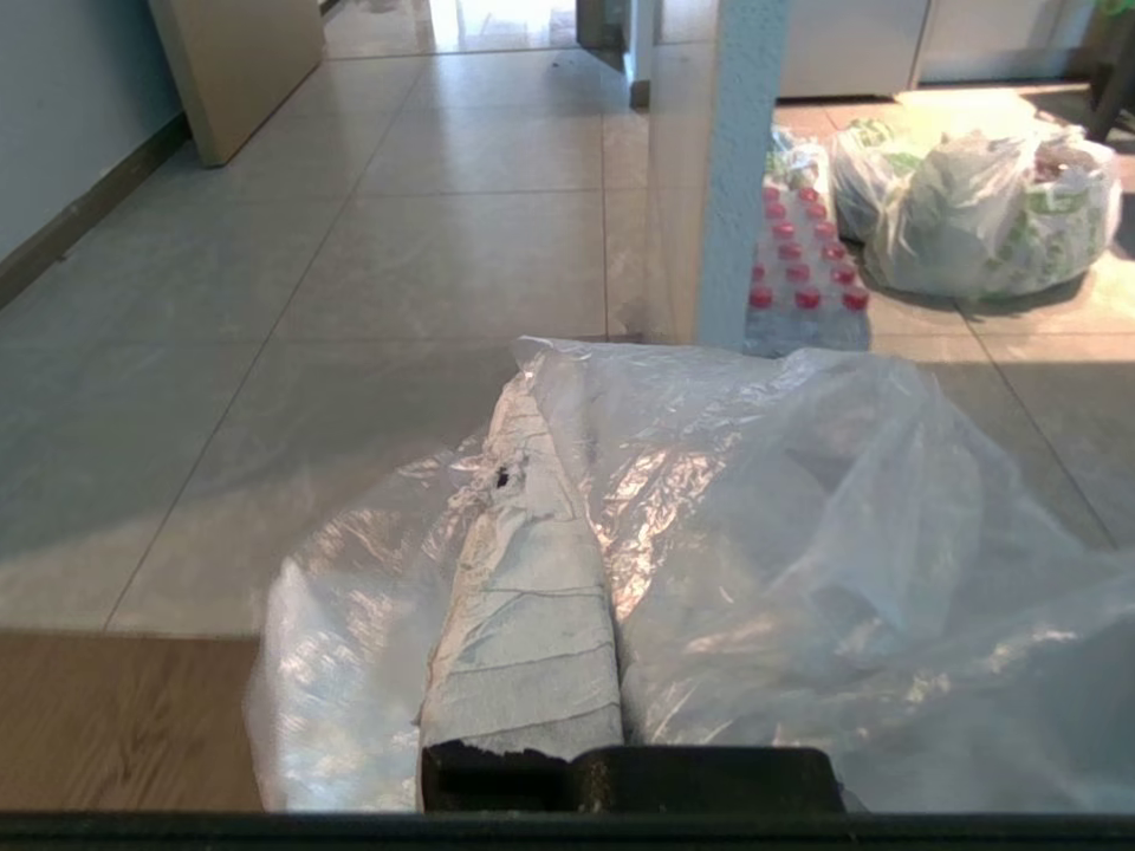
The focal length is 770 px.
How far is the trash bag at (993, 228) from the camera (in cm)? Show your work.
Physical size ≈ 28.3 cm
Edge pixels: (980, 131), (1003, 296)
Apparent size = √((1003 − 980)² + (296 − 131)²) = 167 px
Distance from the camera = focal length × physical size ÷ apparent size = 770 × 28.3 ÷ 167 = 130.5 cm
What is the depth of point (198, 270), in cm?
159.6
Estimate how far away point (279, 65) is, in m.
2.387
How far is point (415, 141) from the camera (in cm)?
209.1
